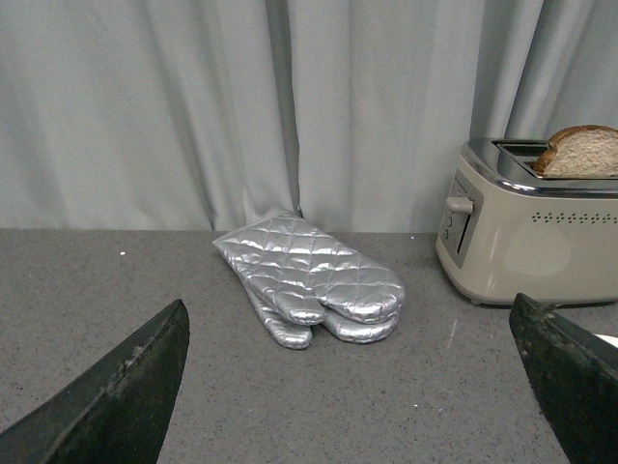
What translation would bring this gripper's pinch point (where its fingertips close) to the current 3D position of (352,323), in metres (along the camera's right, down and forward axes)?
(0.043, 0.085, 0.363)

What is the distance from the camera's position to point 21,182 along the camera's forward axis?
615 mm

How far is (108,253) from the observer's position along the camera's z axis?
60.6 centimetres

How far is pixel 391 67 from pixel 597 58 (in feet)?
1.027

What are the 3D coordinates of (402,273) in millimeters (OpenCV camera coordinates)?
(142, 54, 585)

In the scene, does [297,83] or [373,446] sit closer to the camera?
[373,446]

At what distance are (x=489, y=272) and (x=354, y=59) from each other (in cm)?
33.7

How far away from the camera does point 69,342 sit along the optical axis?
45.1cm

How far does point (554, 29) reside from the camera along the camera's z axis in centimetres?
51.5

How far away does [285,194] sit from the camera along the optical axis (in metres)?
0.637

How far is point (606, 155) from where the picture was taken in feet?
1.460

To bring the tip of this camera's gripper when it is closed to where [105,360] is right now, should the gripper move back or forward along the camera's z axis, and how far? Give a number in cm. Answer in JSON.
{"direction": "back", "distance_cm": 2.8}

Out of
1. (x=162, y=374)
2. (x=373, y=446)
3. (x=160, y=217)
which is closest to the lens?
(x=162, y=374)

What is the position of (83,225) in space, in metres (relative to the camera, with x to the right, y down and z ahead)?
(-0.390, -0.021, 0.663)

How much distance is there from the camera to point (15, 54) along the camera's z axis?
0.511 meters

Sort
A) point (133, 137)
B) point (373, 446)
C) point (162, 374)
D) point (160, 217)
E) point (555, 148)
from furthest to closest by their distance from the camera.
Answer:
1. point (160, 217)
2. point (133, 137)
3. point (555, 148)
4. point (373, 446)
5. point (162, 374)

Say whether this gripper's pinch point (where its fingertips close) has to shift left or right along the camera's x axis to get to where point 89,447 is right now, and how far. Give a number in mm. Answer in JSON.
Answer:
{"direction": "left", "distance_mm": 45}

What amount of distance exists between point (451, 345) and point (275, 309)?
217mm

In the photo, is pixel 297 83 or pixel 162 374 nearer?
pixel 162 374

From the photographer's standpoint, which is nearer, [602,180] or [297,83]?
[602,180]

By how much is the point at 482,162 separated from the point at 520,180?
0.055m

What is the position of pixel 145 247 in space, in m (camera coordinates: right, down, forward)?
(-0.265, 0.017, 0.622)

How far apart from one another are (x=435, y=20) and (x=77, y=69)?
48.1 cm

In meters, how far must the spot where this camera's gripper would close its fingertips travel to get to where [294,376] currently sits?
0.348

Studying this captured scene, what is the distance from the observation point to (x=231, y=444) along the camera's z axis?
355 mm

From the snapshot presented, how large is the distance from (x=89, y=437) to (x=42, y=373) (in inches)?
17.71

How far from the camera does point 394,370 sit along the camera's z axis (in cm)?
43.1
